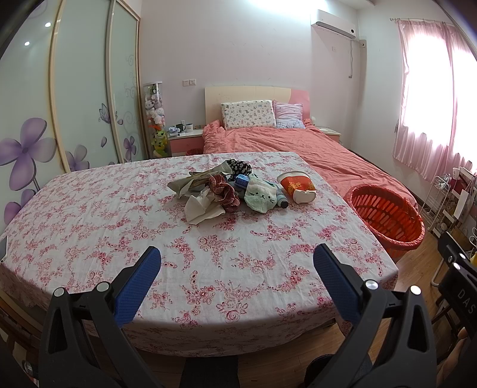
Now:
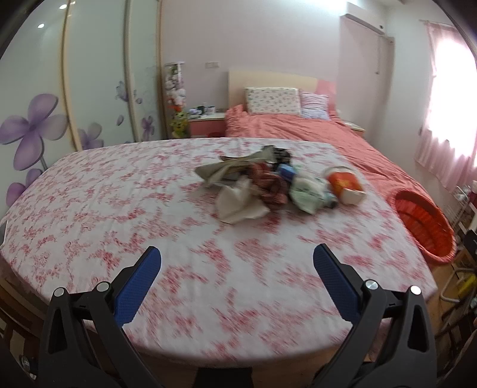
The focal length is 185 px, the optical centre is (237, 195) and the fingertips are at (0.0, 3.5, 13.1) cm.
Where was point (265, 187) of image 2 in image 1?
[219, 193]
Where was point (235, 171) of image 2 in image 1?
[201, 183]
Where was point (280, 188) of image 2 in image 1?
[231, 193]
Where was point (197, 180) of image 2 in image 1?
[171, 193]
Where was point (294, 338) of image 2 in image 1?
[245, 309]
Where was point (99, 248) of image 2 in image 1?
[95, 250]
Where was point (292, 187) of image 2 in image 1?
[246, 192]
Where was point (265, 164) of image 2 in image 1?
[220, 176]
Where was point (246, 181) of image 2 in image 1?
[206, 190]
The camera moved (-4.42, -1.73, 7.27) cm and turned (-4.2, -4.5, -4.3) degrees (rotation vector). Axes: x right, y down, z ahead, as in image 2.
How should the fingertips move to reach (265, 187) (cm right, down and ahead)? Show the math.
Same point in image 1: (219, 193)
Lens distortion: small
Without the rotation = (219, 193) rotated by (4.2, 4.5, 4.3) degrees = (234, 179)
Shift in x = 234 - 265 = -31 px
Pixels from centre = 234 - 237 = -3 px
Depth = (focal length * move right - pixels from centre * move ahead) / shift = (185 * (-4.42) - (-3) * 7.27) / (-31) = (-817.7 - (-21.81)) / (-31) = -795.89 / (-31) = 25.7 cm
Right of the camera = (x - centre x) * depth / focal length = (265 - 237) * 25.7 / 185 = 3.9 cm
Down from the camera = (y - centre y) * depth / focal length = (187 - 195) * 25.7 / 185 = -1.1 cm
Offset = (right, down, depth) - fingertips = (3.9, -1.1, 25.7) - (0.0, 3.5, 13.1) = (3.9, -4.6, 12.6) cm
Between the fingers? no
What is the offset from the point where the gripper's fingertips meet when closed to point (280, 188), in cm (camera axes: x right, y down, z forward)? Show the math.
Same point in image 1: (231, 193)
Lens distortion: small
Without the rotation = (231, 193) rotated by (4.2, 4.5, 4.3) degrees = (246, 180)
Shift in x = 246 - 280 = -34 px
Pixels from centre = 246 - 237 = 9 px
Depth = (focal length * move right - pixels from centre * move ahead) / shift = (185 * (-4.42) - 9 * 7.27) / (-34) = (-817.7 - 65.43) / (-34) = -883.13 / (-34) = 26.0 cm
Right of the camera = (x - centre x) * depth / focal length = (280 - 237) * 26.0 / 185 = 6.0 cm
Down from the camera = (y - centre y) * depth / focal length = (188 - 195) * 26.0 / 185 = -1.0 cm
Offset = (right, down, depth) - fingertips = (6.0, -1.0, 26.0) - (0.0, 3.5, 13.1) = (6.0, -4.5, 12.9) cm
Between the fingers? no
